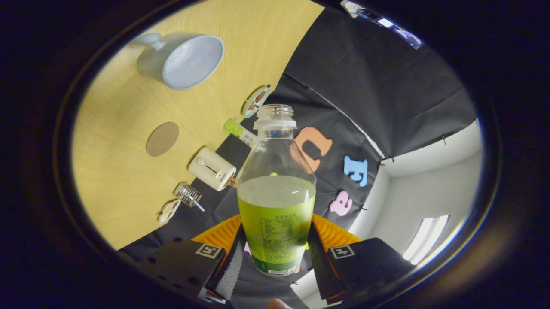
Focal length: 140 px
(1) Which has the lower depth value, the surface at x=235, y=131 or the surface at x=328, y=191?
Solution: Pretty sure it's the surface at x=235, y=131.
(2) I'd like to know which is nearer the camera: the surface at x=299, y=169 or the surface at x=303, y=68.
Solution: The surface at x=299, y=169, it seems.
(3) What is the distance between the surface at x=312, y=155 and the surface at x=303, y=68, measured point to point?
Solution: My estimate is 77.0 cm.
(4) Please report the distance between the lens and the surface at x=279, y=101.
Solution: It's about 89.9 cm away.
